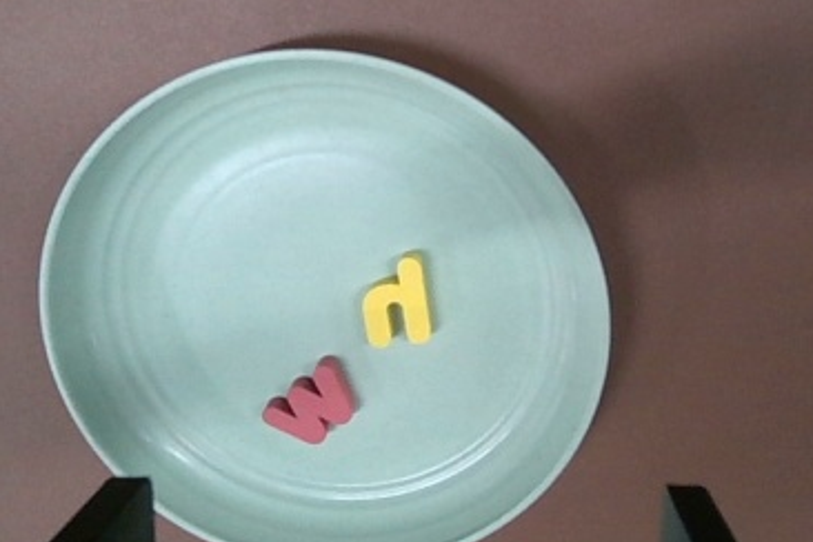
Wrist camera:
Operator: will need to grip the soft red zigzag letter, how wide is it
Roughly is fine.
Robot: 2 cm
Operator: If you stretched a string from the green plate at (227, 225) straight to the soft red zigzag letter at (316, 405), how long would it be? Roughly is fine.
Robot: 8 cm
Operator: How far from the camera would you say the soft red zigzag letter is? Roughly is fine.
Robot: 33 cm
